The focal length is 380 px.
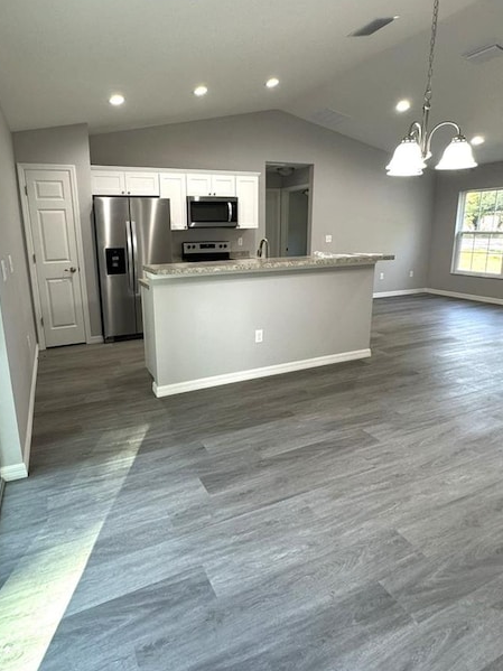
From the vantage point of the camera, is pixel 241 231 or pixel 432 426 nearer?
pixel 432 426

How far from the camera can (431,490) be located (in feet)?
7.38

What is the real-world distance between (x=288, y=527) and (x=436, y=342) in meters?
3.64

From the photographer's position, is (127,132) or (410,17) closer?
(410,17)

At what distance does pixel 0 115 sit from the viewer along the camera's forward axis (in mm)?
2739

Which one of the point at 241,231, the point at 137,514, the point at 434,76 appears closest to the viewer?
the point at 137,514

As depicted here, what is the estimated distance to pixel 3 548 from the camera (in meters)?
1.73

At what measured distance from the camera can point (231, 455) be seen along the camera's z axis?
247cm

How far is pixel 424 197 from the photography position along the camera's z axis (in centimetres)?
751

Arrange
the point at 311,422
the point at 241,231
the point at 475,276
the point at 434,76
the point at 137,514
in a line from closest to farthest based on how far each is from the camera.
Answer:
the point at 137,514 → the point at 311,422 → the point at 434,76 → the point at 241,231 → the point at 475,276

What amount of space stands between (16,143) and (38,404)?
278cm

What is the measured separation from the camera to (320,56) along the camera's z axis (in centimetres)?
343

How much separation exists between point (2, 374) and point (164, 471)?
107cm

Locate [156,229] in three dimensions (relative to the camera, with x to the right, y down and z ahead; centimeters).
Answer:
(-119, -133, 447)

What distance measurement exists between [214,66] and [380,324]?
154 inches

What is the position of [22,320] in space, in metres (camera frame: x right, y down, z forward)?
(-1.97, -0.14, 3.08)

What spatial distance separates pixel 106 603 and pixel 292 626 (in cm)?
71

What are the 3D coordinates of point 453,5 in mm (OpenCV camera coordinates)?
(1562, -2602, 2931)

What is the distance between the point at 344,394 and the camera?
3363mm

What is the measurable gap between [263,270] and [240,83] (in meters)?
2.04

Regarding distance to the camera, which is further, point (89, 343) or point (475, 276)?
point (475, 276)

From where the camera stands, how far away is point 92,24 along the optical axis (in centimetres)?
197

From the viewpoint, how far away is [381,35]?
3206mm
